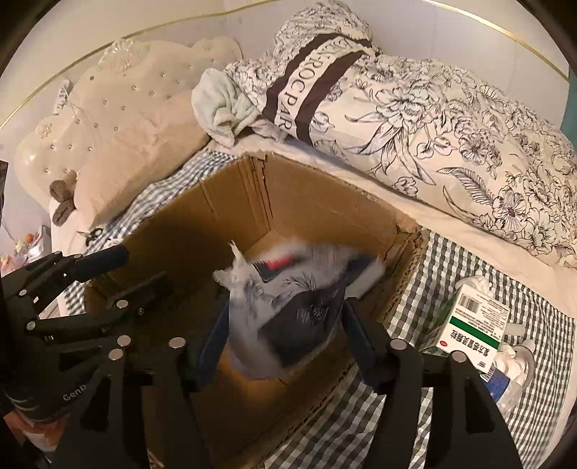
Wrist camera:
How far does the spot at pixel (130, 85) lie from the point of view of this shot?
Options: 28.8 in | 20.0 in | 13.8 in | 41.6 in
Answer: 28.8 in
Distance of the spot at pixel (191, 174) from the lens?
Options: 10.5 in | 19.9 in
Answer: 19.9 in
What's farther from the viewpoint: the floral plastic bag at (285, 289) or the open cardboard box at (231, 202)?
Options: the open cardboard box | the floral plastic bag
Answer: the open cardboard box
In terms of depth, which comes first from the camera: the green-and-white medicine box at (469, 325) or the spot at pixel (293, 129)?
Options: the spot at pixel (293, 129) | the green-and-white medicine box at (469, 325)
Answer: the green-and-white medicine box at (469, 325)
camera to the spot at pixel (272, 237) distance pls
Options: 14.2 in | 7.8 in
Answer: 14.2 in
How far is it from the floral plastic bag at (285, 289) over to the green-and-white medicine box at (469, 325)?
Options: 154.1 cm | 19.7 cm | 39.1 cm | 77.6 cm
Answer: 19.7 cm
